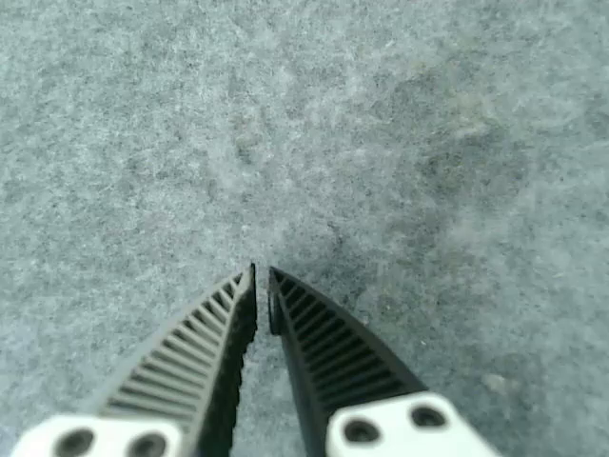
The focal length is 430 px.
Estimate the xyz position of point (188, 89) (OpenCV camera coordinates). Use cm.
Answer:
(-4.6, -5.7, 17.2)

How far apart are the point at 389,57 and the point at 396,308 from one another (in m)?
0.097

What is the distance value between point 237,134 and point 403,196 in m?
0.069

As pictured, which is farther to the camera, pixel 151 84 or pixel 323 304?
pixel 151 84

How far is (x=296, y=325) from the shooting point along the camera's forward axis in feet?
0.345

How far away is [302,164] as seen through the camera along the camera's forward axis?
0.542 feet

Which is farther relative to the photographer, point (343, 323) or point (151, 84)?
point (151, 84)

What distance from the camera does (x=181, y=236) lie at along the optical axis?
6.44 inches

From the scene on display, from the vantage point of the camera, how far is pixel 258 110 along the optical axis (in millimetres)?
169

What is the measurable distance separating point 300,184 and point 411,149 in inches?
1.75

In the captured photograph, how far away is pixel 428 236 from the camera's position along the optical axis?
6.29 inches

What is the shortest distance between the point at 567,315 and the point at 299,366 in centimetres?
11.4

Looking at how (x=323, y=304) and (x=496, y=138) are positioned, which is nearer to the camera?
(x=323, y=304)

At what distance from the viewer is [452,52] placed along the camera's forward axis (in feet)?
0.553

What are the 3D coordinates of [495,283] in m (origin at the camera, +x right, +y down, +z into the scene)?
(0.070, 0.019, 0.157)

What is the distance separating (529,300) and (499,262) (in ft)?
0.056

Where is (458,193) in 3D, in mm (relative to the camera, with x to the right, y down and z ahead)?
(58, -14, 161)

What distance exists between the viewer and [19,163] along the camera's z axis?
17.0cm

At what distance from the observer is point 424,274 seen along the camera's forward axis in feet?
0.519

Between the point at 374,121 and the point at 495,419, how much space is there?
117 millimetres

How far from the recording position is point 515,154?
163mm
